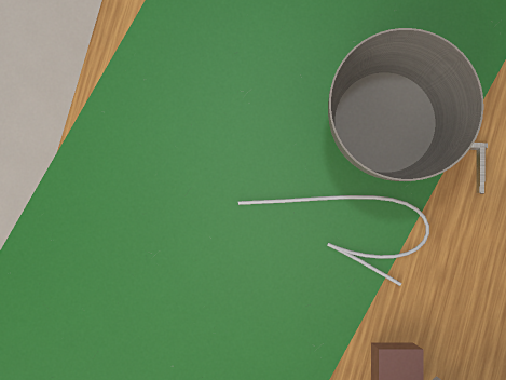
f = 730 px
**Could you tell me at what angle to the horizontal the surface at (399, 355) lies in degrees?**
Roughly 0 deg.

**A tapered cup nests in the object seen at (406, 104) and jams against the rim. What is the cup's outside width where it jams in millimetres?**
Roughly 112 millimeters.

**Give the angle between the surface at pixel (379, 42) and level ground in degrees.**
Roughly 85 deg.

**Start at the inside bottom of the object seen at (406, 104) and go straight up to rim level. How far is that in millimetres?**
Roughly 86 millimeters.

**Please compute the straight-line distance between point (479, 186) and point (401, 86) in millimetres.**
Roughly 107 millimeters.

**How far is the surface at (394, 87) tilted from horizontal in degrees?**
Roughly 0 deg.

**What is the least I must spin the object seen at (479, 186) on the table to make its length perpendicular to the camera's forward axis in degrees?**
Roughly 88 deg.

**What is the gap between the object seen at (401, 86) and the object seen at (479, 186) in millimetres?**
Roughly 25 millimeters.

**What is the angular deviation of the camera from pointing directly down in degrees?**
Roughly 4 deg.

